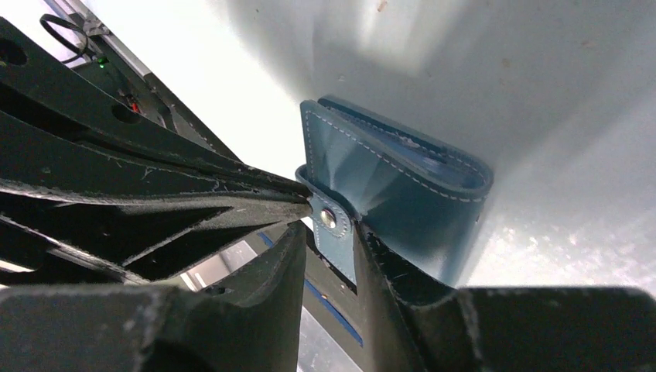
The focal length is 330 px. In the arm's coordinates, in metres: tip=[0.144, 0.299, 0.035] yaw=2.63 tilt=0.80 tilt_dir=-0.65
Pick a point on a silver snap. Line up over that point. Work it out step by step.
Silver snap: pixel (329, 220)
Going straight down, the gripper lands at: (334, 221)
Error right in the image ≈ -0.003 m
Error up in the image ≈ -0.002 m
Image right, in the arm's axes = (cos(yaw), sin(yaw)) = (cos(2.63), sin(2.63)) = (-0.872, 0.490)
Image up, in the arm's axes = (-sin(yaw), cos(yaw)) = (-0.490, -0.872)
Move = error right × image right + error up × image up = -0.003 × (-0.872, 0.490) + (-0.002) × (-0.490, -0.872) = (0.004, 0.000) m
New position = tip + move = (0.144, 0.299) + (0.004, 0.000) = (0.148, 0.299) m
Distance to move = √(0.004² + 0.000²) = 0.004 m
Lined up to begin with (within 0.02 m)? 0.004 < 0.02, so yes
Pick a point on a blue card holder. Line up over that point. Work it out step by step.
Blue card holder: pixel (388, 178)
Going straight down, the gripper lands at: (334, 221)
Error right in the image ≈ 0.022 m
Error up in the image ≈ 0.039 m
Image right, in the arm's axes = (cos(yaw), sin(yaw)) = (cos(2.63), sin(2.63)) = (-0.872, 0.490)
Image up, in the arm's axes = (-sin(yaw), cos(yaw)) = (-0.490, -0.872)
Move = error right × image right + error up × image up = 0.022 × (-0.872, 0.490) + 0.039 × (-0.490, -0.872) = (-0.038, -0.023) m
New position = tip + move = (0.144, 0.299) + (-0.038, -0.023) = (0.106, 0.276) m
Distance to move = √((-0.038)² + (-0.023)²) = 0.044 m
Lined up to begin with (within 0.02 m)? 0.044 ≥ 0.02, so no
